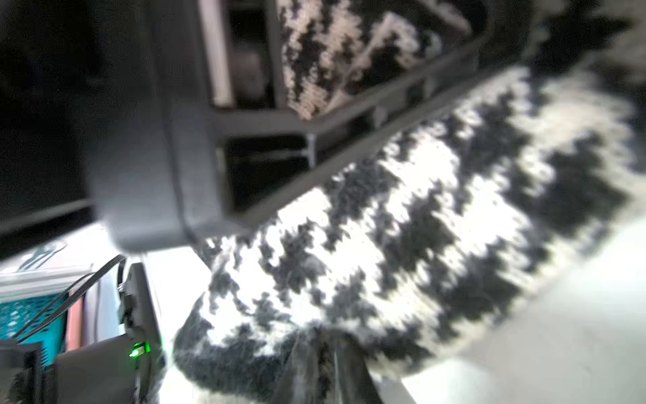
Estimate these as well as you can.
Along the camera's viewing axis, the surface at (136, 320) is 22.5 centimetres out.
Ranking the surface at (291, 371) and the surface at (87, 375) by depth, the farther comes out as the surface at (87, 375).
From where the picture was taken, the surface at (73, 365) is about 18.3 centimetres away.
The z-distance from the camera to the surface at (586, 292) is 6.0 centimetres.
The surface at (118, 308) appears at a camera distance of 24.8 centimetres.
In camera coordinates, the surface at (139, 363) has a depth of 20.5 centimetres.
